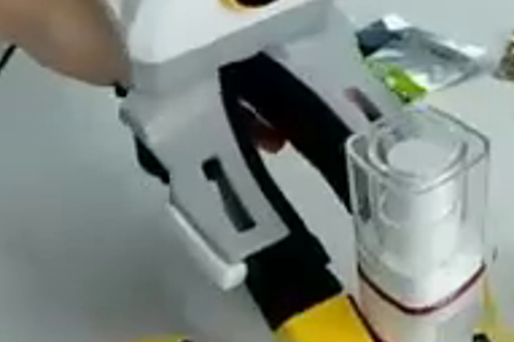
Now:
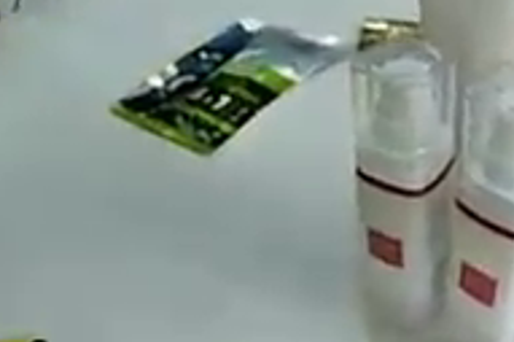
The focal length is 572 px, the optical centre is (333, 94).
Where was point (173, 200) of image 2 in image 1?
hidden
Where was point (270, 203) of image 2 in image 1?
hidden
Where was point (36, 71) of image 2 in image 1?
hidden
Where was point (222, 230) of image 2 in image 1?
hidden
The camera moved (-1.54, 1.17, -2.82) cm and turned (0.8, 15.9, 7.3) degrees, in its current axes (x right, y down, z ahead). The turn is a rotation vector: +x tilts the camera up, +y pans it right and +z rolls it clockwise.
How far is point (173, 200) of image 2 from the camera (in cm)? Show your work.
Same point in image 1: hidden, so can't triangulate
Depth ≈ 31.3 cm
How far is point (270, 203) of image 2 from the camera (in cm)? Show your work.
Same point in image 1: hidden, so can't triangulate
Depth ≈ 30.5 cm
